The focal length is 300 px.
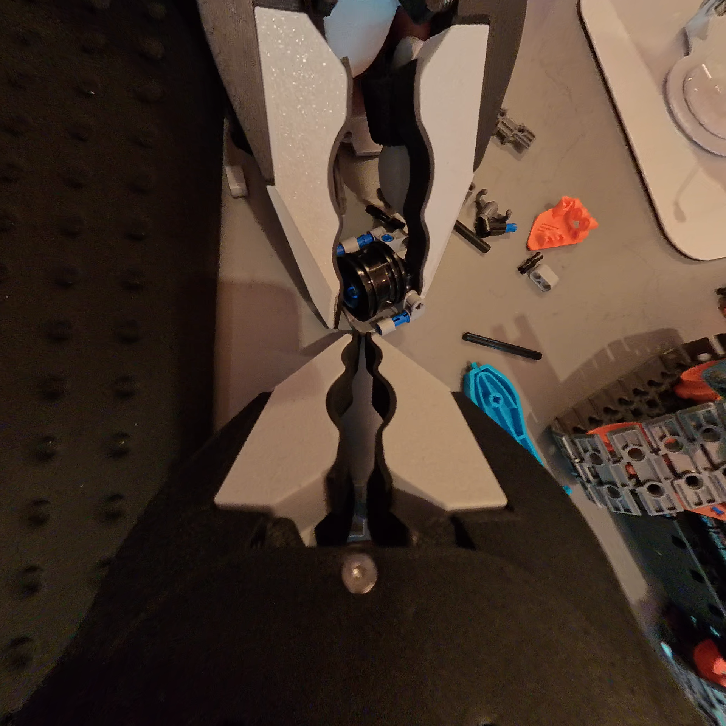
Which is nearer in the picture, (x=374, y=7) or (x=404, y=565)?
(x=404, y=565)

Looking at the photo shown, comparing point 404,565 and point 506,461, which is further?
point 506,461

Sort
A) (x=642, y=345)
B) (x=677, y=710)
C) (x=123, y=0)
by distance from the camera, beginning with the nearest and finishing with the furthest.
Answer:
1. (x=677, y=710)
2. (x=123, y=0)
3. (x=642, y=345)

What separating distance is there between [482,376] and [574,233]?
0.114 m

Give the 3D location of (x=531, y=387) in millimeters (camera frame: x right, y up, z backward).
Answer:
(95, -14, -172)

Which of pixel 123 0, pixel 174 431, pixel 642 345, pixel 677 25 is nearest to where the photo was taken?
pixel 174 431

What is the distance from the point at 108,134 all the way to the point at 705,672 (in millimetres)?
363

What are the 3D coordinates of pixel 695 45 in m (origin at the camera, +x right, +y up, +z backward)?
(0.255, 0.244, -0.234)

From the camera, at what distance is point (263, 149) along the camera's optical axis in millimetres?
95

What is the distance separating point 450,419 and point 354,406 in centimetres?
7.4

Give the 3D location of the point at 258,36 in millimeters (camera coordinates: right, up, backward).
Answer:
(-28, 88, -82)

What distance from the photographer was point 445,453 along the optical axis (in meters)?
0.075

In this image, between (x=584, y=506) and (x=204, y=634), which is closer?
(x=204, y=634)

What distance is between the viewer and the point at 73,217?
123 mm

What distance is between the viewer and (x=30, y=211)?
4.74 inches

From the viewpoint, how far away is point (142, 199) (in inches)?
5.06

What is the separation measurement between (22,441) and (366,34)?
0.187 m

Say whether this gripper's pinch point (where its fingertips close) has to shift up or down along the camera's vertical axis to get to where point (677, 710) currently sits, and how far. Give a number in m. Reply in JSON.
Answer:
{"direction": "down", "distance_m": 0.060}

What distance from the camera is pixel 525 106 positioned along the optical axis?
0.204 meters

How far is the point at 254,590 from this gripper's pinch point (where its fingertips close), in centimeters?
11.8

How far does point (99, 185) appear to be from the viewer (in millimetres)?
126

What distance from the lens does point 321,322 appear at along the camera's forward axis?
0.514ft

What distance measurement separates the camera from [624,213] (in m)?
0.205

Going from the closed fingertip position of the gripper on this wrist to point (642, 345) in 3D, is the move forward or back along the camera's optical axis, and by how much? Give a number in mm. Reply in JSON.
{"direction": "forward", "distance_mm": 38}

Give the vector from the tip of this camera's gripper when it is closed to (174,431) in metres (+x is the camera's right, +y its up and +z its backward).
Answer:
(-0.074, -0.042, 0.033)

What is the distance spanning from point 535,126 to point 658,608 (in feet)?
0.968

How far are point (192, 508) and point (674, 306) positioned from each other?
0.283m
